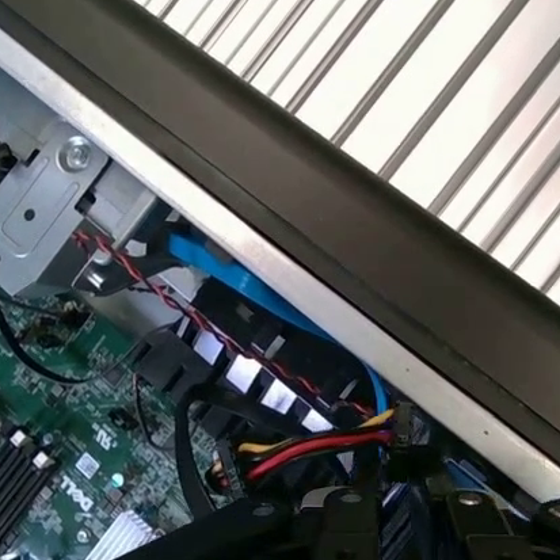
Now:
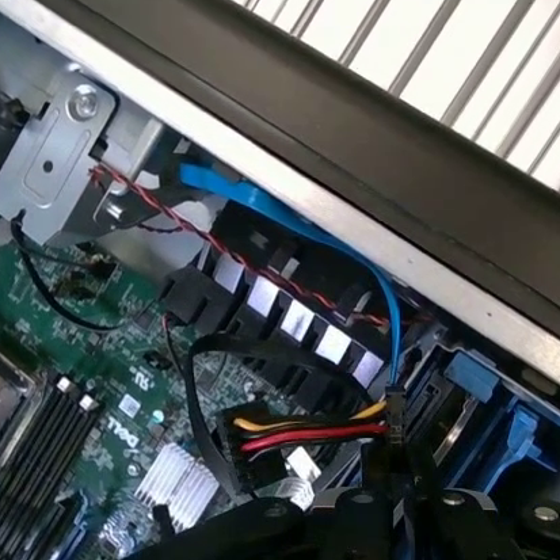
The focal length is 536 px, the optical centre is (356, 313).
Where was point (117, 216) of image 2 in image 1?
[97, 285]
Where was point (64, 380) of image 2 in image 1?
[19, 433]
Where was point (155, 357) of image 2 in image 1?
[121, 415]
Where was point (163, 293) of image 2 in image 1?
[137, 357]
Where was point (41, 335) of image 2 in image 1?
[0, 381]
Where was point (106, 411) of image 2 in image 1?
[61, 469]
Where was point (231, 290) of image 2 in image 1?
[210, 362]
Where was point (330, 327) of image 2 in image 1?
[312, 411]
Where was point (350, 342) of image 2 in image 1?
[331, 429]
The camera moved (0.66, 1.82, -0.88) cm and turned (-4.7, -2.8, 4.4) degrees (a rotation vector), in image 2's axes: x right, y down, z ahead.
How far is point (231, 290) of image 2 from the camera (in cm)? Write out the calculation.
Match in image 1: (210, 362)
Lens distortion: small
With the camera's turn undone = (210, 362) rotated by (4.7, 2.8, -4.4) degrees = (241, 327)
Shift in y = 327 - 290 = 37 px
Pixels from centre = 327 - 313 = 14 px
Depth = (focal length * move down - pixels from centre * move ahead) / shift = (536 * 1.82 - 14 * (-0.88)) / 37 = (975.52 - (-12.32)) / 37 = 987.84 / 37 = 26.7 cm
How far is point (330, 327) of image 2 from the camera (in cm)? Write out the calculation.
Match in image 1: (312, 411)
Lens distortion: small
With the camera's turn undone = (312, 411) rotated by (4.7, 2.8, -4.4) degrees = (344, 368)
Shift in y = 368 - 327 = 41 px
Pixels from centre = 368 - 313 = 55 px
Depth = (focal length * move down - pixels from centre * move ahead) / shift = (536 * 1.82 - 55 * (-0.88)) / 41 = (975.52 - (-48.4)) / 41 = 1023.92 / 41 = 25.0 cm
